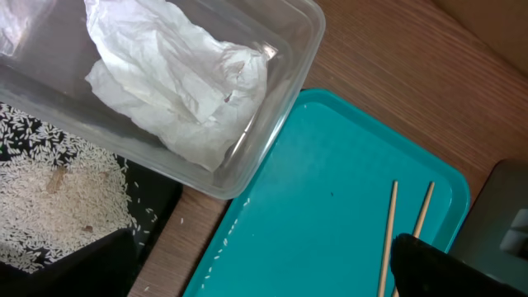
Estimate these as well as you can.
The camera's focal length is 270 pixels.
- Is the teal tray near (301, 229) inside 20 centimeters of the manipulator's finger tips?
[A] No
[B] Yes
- A
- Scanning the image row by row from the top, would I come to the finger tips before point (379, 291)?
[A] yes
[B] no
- A
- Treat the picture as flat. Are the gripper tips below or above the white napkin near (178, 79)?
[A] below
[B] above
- A
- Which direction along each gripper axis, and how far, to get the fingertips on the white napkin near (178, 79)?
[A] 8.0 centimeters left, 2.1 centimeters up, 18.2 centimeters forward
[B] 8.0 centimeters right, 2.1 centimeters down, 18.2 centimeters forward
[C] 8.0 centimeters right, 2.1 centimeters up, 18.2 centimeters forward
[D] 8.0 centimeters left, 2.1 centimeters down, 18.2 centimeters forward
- A
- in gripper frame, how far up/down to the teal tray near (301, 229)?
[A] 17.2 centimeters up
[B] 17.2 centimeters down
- B
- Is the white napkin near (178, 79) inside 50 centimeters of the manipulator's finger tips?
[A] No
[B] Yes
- B
